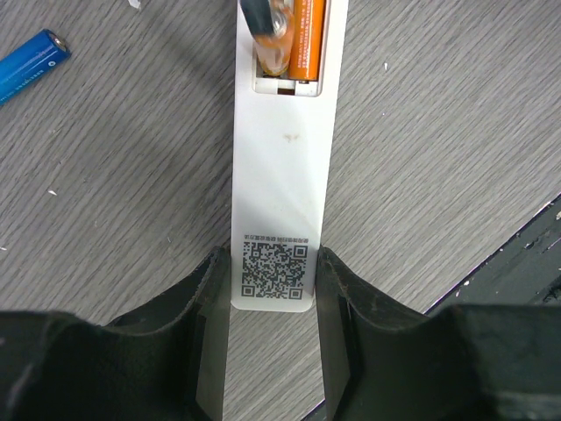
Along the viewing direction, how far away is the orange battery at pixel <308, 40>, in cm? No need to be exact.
11 centimeters
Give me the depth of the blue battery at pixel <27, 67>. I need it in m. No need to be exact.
0.12 meters
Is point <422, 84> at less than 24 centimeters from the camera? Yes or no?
Yes
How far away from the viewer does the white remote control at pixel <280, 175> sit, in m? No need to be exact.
0.12 meters
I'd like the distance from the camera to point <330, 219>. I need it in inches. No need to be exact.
6 inches
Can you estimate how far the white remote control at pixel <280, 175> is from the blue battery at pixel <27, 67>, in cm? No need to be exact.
9 centimeters
